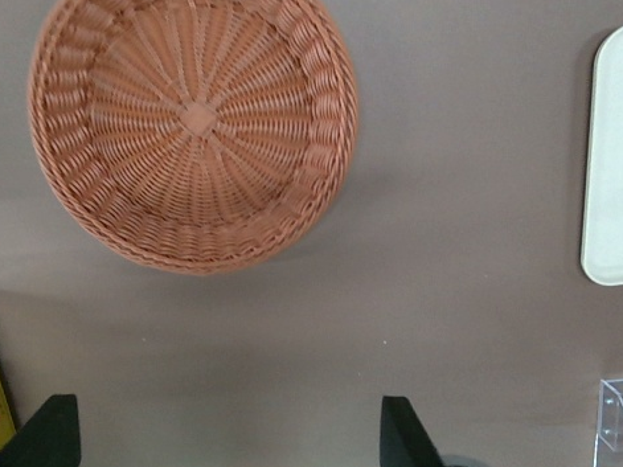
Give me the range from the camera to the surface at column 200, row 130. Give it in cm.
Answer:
50.0 cm.
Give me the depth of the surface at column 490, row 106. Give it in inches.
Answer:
20.6 in.
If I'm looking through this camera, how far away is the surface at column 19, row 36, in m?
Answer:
0.470 m.
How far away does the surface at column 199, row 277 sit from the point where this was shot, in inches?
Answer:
21.7 in.
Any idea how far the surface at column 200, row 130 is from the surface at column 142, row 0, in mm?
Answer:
126 mm.
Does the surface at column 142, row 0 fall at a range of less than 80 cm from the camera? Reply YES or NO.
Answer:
YES.
